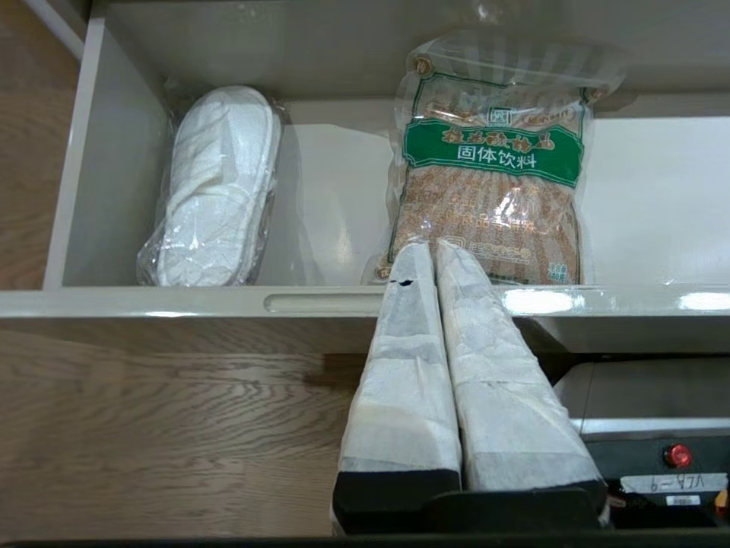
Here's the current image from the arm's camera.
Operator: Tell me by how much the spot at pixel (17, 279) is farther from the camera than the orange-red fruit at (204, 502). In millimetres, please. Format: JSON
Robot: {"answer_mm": null}
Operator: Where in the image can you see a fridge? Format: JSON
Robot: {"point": null}
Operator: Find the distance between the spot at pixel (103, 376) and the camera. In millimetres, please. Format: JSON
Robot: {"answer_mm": 939}
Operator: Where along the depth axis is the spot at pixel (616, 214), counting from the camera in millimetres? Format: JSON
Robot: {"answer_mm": 547}
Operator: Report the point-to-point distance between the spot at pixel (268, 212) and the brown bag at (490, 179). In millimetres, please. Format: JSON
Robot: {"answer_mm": 242}
